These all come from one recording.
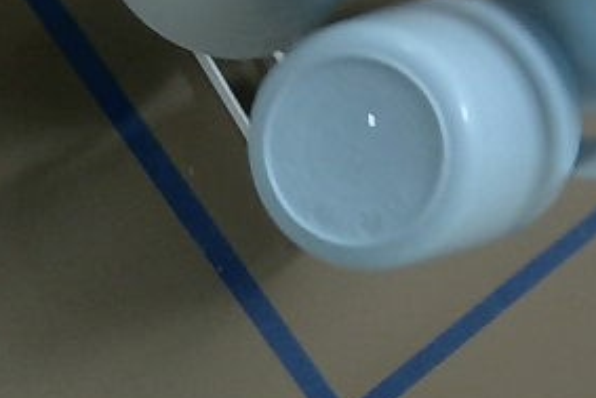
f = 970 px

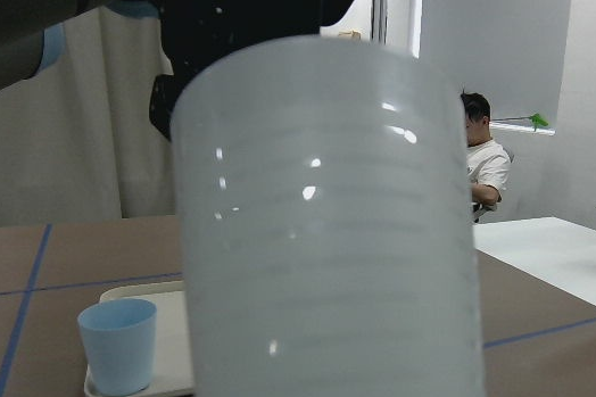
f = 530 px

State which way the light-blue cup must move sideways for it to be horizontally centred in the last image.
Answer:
right
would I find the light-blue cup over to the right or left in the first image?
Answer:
right
